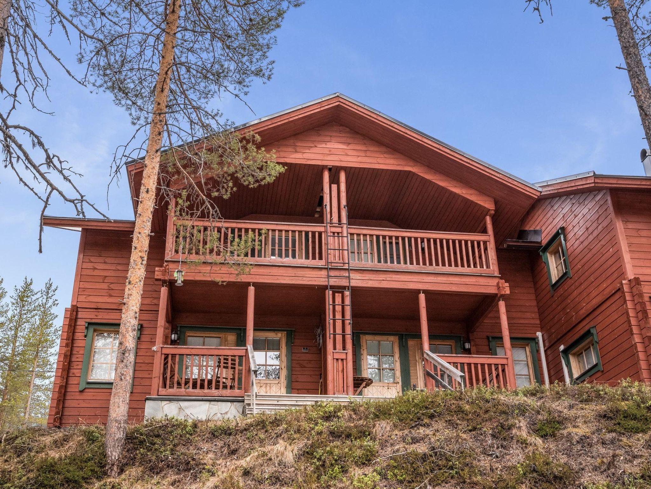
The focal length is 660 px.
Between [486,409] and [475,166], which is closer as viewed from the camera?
[486,409]

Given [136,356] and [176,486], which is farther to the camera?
[136,356]

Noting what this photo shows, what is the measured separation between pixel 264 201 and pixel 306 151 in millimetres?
1790

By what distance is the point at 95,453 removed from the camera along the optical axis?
29.0 ft

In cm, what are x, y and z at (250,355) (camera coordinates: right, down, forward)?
(-129, 190, 1132)

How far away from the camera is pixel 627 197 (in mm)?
12852

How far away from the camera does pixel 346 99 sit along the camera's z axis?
14.2 m

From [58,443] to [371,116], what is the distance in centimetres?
875

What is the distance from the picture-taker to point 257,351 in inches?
566

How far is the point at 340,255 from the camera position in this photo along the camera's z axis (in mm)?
13250

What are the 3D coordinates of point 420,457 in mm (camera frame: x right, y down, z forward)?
(1192, 2670, 8305)

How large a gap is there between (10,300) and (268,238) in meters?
13.4

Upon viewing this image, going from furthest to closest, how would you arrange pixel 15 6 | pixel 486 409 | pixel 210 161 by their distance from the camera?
pixel 210 161, pixel 486 409, pixel 15 6

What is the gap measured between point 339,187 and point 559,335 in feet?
19.0

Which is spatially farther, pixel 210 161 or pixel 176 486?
pixel 210 161

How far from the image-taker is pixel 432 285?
13.2 m

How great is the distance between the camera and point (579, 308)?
13672 millimetres

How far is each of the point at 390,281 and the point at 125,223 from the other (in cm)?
580

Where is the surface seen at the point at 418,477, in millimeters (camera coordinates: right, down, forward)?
(1117, 2808, 7969)

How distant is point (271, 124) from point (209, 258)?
3159 mm

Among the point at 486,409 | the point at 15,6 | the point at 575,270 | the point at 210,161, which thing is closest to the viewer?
the point at 15,6

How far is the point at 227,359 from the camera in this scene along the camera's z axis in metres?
13.7

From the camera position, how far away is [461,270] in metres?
13.4
